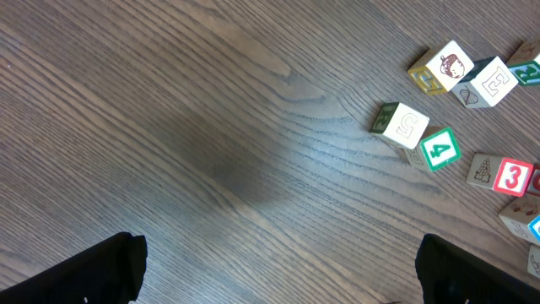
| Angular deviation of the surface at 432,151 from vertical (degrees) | 89 |
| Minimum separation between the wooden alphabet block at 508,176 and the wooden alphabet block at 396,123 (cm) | 7 |
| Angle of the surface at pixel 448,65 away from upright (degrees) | 89 |
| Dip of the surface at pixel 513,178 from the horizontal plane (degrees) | 1 |
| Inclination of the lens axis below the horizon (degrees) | 83 |
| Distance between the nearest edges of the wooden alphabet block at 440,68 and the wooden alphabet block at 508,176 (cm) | 7 |
